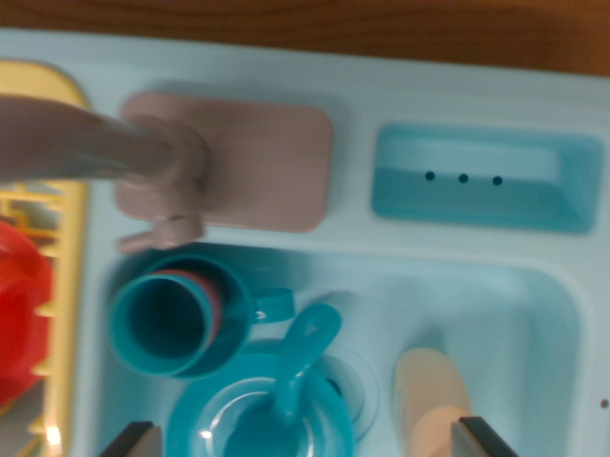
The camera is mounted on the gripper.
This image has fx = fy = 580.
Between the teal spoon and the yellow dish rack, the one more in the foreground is the yellow dish rack.
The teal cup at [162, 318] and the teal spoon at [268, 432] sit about 3 inches from each other.
